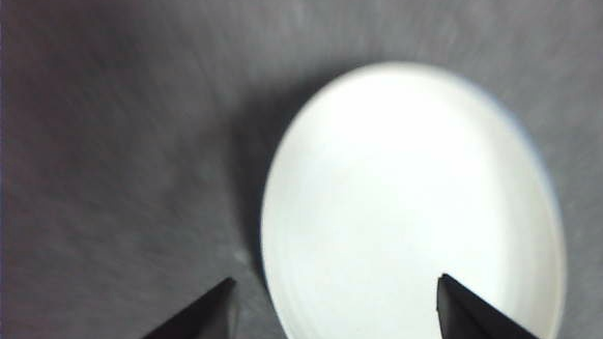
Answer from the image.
Q: how far in front of the tool tip is the white plate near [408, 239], along the approach
A: 159 millimetres.
Q: Tell me which way, left or right, the TCP should go for the white plate.
A: Right.
